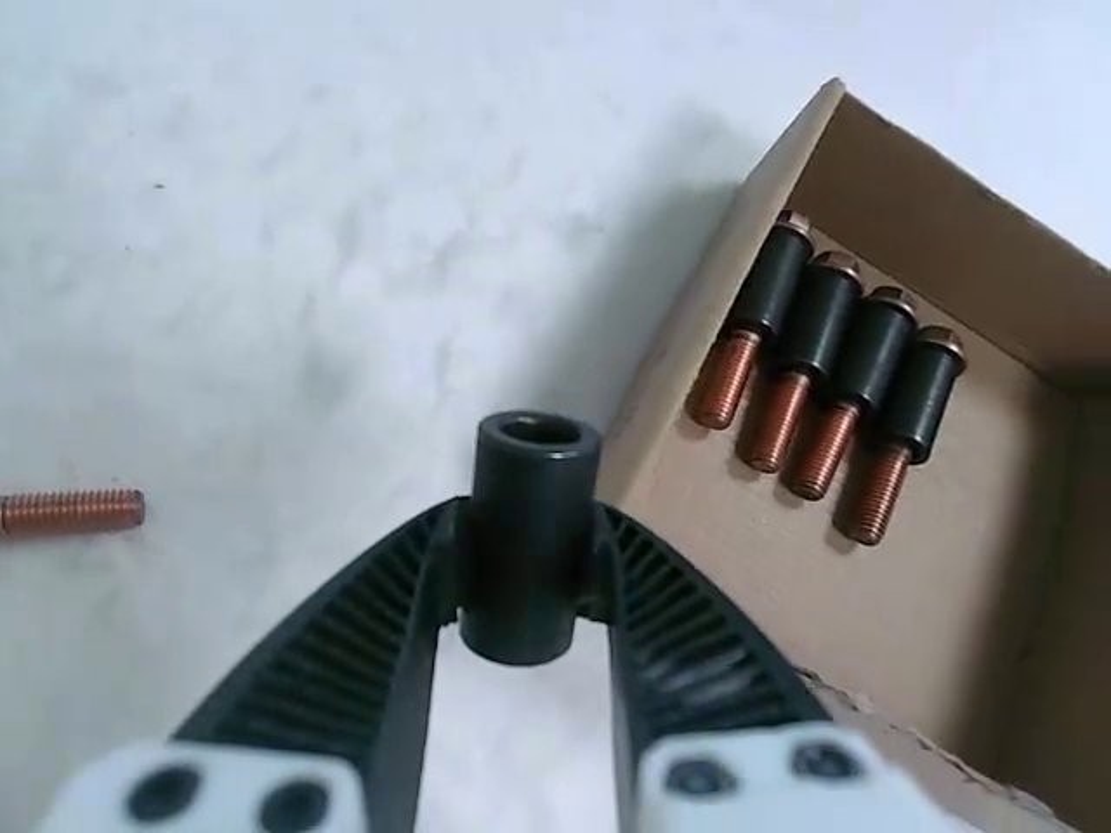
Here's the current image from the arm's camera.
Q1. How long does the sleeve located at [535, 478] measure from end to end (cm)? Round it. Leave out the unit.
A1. 4

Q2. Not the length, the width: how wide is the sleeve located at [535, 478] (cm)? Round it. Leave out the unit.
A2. 2

